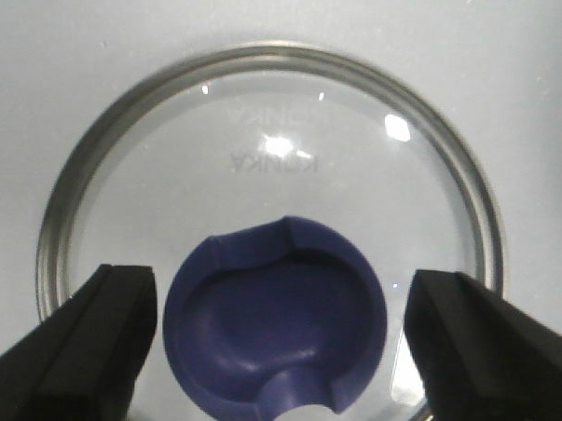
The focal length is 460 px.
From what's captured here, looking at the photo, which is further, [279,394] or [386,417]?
[386,417]

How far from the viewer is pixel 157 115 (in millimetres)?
172

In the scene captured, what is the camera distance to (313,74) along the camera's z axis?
17.1cm

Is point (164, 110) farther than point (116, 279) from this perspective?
Yes

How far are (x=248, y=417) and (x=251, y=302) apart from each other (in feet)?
0.097

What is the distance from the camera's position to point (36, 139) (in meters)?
0.171

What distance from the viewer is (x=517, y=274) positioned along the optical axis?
0.180 meters

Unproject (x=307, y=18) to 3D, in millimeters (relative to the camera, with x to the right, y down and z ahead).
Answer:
(10, -71, 168)

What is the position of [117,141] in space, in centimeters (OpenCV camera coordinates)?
(-6.1, -2.6, 17.2)

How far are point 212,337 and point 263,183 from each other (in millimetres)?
66

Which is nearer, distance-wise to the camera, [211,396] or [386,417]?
[211,396]

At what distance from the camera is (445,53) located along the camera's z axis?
0.170 metres

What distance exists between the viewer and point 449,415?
0.282 feet

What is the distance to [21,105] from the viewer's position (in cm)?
16.9

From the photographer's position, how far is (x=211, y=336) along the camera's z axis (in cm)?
12.8

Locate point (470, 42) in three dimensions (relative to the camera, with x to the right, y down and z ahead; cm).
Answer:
(7.0, -6.3, 17.0)

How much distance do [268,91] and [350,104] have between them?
1.23 inches

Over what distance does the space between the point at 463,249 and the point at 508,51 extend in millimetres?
76

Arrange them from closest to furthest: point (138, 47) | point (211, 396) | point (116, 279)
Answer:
point (116, 279) < point (211, 396) < point (138, 47)

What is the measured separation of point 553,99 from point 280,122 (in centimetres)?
10.3

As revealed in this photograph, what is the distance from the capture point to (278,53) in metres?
0.170

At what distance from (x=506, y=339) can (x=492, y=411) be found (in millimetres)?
14

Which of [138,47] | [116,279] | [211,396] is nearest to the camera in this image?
[116,279]
